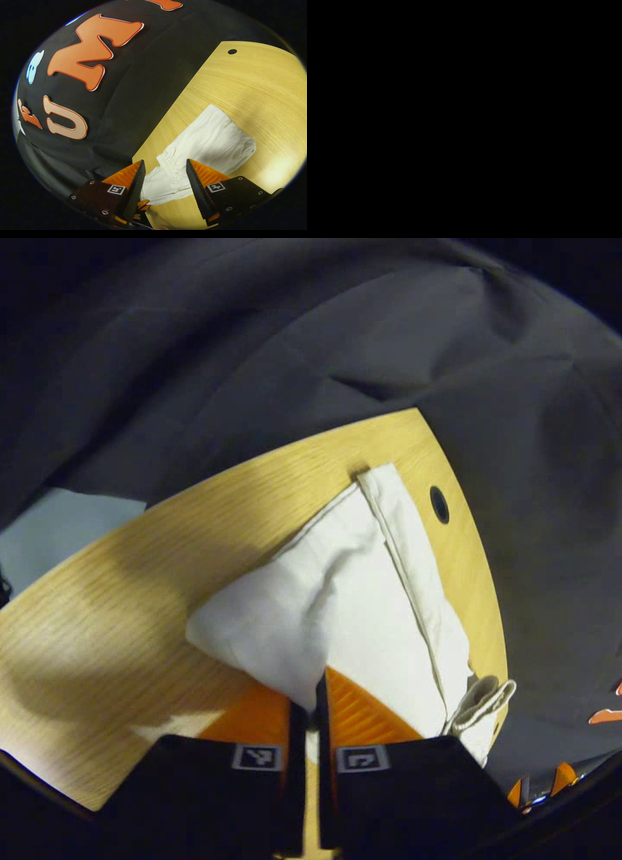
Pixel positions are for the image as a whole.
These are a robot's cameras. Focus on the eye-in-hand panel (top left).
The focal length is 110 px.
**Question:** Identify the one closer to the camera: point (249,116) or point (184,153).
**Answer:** point (249,116)

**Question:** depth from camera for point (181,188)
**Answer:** 25.3 centimeters

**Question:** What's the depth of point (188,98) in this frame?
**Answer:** 46.1 centimeters

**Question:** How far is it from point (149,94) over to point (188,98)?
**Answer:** 18.6 centimeters

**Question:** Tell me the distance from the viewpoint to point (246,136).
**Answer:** 16.2 centimeters

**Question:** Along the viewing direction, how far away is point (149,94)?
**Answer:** 45.9 centimeters

